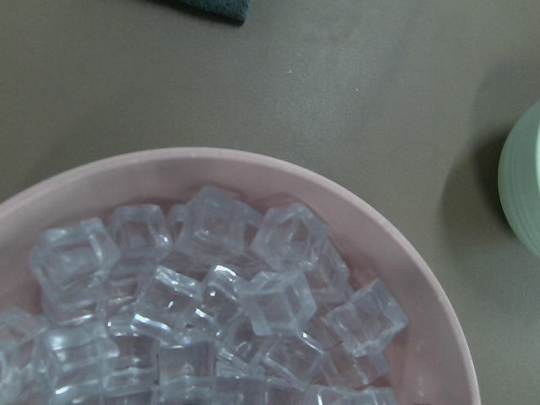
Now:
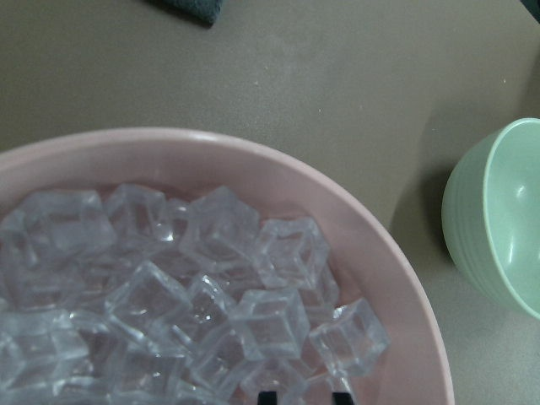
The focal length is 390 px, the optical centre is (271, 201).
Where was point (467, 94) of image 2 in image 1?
[528, 49]
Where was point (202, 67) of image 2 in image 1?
[237, 64]
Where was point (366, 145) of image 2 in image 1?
[410, 119]
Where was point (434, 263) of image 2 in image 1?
[493, 235]
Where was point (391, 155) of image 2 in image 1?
[438, 126]
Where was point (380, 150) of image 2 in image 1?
[426, 122]
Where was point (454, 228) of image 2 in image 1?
[510, 197]
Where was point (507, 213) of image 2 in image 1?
out of view
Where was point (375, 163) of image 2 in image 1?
[420, 136]
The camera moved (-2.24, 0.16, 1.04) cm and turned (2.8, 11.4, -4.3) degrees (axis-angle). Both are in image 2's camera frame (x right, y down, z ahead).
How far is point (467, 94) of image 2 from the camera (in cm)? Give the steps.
In image 1: (528, 49)
Lens distortion: small
Without the rotation = (528, 49) rotated by (-2.8, -11.4, 4.3) degrees = (434, 99)
Parallax in x = 434 - 467 = -33 px
Pixels from centre = 434 - 271 = 163 px
Depth = (focal length · move right - pixels from centre · move ahead) / parallax = (390 · (-2.24) - 163 · 1.04) / (-33) = (-873.6 - 169.52) / (-33) = -1043.12 / (-33) = 31.6 cm
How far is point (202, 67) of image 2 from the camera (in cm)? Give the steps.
In image 1: (237, 64)
Lens distortion: small
Without the rotation = (237, 64) rotated by (-2.8, -11.4, 4.3) degrees = (168, 76)
Parallax in x = 168 - 202 = -34 px
Pixels from centre = 168 - 271 = -103 px
Depth = (focal length · move right - pixels from centre · move ahead) / parallax = (390 · (-2.24) - (-103) · 1.04) / (-34) = (-873.6 - (-107.12)) / (-34) = -766.48 / (-34) = 22.5 cm
